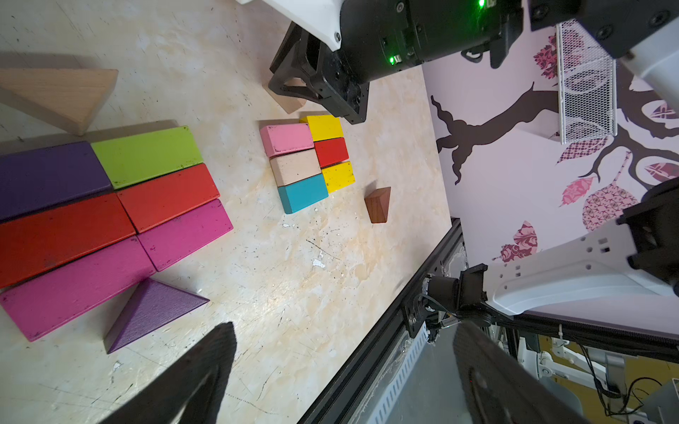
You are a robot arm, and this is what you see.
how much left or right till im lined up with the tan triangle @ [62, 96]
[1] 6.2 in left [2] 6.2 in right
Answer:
[1] 6.2 in left
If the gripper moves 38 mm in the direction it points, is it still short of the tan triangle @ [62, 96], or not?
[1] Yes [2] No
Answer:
[1] Yes
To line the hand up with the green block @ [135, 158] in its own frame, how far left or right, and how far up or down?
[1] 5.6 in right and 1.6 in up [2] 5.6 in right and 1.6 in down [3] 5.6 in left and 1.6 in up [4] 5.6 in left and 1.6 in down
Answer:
[3] 5.6 in left and 1.6 in up
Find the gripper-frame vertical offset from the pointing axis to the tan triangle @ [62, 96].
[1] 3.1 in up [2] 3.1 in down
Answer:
[1] 3.1 in up
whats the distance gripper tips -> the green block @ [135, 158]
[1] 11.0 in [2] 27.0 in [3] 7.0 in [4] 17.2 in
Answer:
[3] 7.0 in
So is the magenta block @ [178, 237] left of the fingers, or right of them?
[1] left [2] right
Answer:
[1] left
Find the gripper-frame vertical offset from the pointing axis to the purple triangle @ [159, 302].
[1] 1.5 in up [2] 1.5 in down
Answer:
[2] 1.5 in down
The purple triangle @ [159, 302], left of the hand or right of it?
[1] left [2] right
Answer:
[1] left
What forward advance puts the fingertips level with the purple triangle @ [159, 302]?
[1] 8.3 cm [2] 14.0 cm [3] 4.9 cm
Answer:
[3] 4.9 cm
